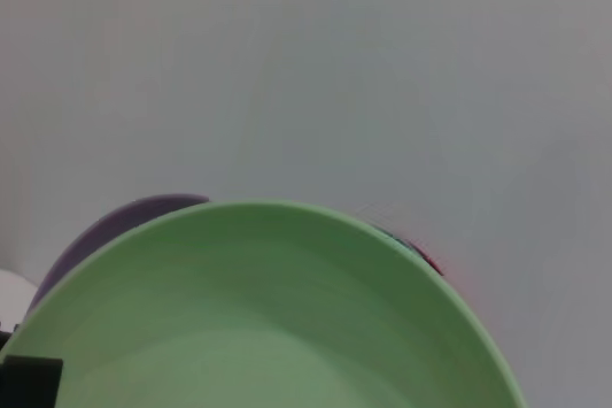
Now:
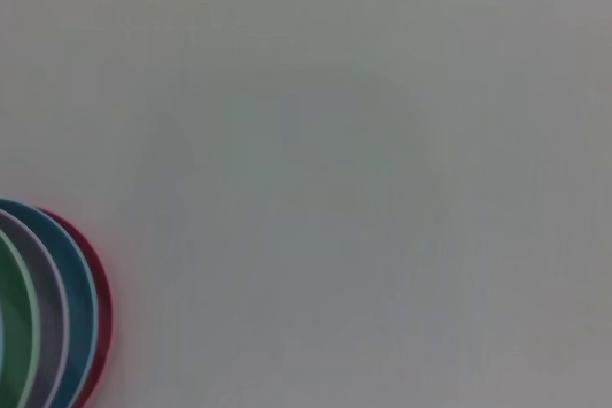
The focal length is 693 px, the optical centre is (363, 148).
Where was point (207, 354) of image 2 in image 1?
out of view
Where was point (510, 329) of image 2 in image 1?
out of view
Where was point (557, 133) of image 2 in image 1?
out of view
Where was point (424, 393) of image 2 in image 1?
out of view
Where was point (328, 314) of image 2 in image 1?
out of view
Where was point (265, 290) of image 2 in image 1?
out of view
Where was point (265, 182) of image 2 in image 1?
out of view
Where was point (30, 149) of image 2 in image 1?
[398, 176]
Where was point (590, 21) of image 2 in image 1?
out of view
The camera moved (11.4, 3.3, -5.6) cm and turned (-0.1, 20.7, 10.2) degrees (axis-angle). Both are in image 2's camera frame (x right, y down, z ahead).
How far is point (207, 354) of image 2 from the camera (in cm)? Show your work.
In image 1: out of view, so can't triangulate
Estimated depth ≈ 53.8 cm
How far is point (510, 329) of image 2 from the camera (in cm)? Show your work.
In image 1: out of view, so can't triangulate
Estimated depth ≈ 50.9 cm
